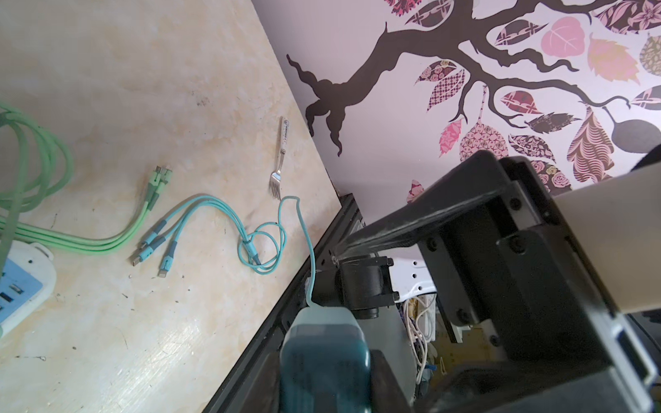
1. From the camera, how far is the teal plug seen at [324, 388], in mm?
79 mm
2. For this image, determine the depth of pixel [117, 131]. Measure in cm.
28.8 cm
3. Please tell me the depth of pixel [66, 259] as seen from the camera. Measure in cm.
22.9 cm
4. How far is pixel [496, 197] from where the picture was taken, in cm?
14.9 cm
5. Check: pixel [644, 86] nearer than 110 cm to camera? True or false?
True
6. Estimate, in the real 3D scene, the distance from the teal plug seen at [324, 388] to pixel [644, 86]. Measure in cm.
70.2 cm
